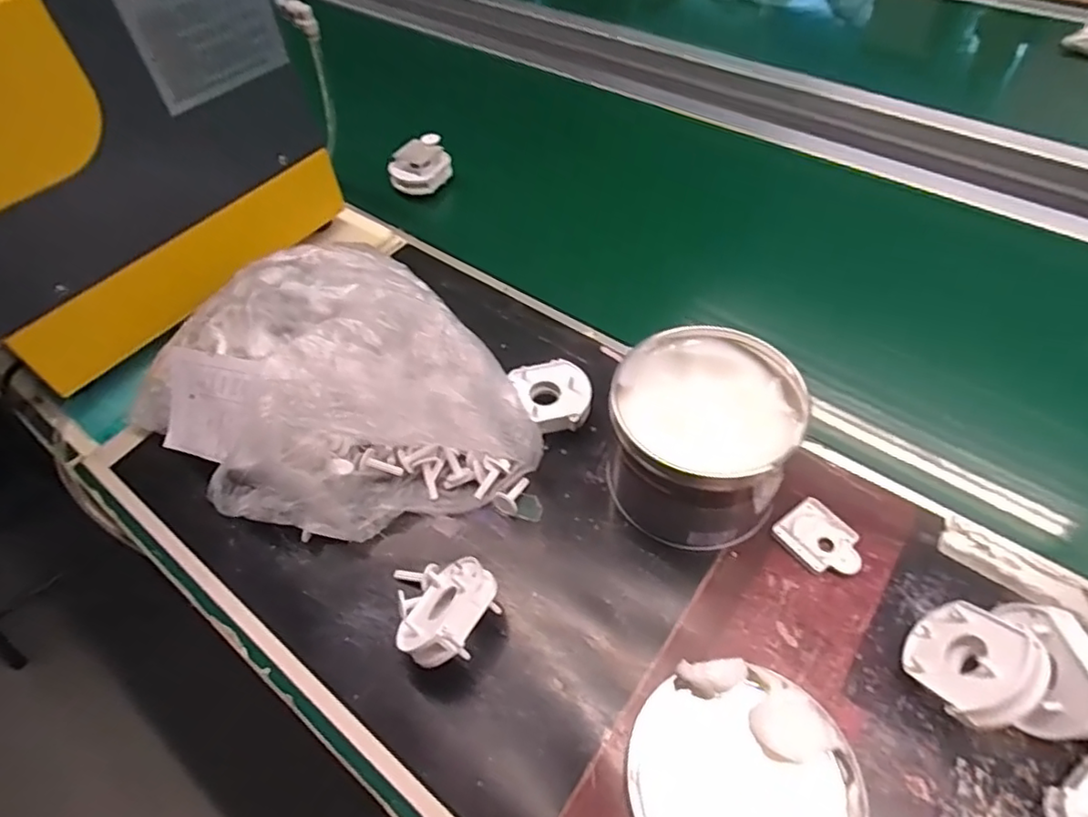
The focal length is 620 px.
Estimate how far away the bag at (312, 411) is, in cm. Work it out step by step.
Edges: (239, 270), (478, 508)
True span ≈ 26.1 cm
Apparent span = √((478 - 239)² + (508 - 270)²) = 337 px
Depth = focal length · true span / apparent span = 620 · 26.1 / 337 = 48.0 cm
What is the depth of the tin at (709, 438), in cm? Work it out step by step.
Edges: (709, 325), (709, 551)
True span ≈ 16.4 cm
Apparent span = 551 - 325 = 226 px
Depth = focal length · true span / apparent span = 620 · 16.4 / 226 = 45.0 cm
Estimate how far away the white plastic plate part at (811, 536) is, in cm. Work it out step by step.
Edges: (787, 512), (857, 573)
True span ≈ 6.6 cm
Apparent span = √((857 - 787)² + (573 - 512)²) = 93 px
Depth = focal length · true span / apparent span = 620 · 6.6 / 93 = 44.0 cm
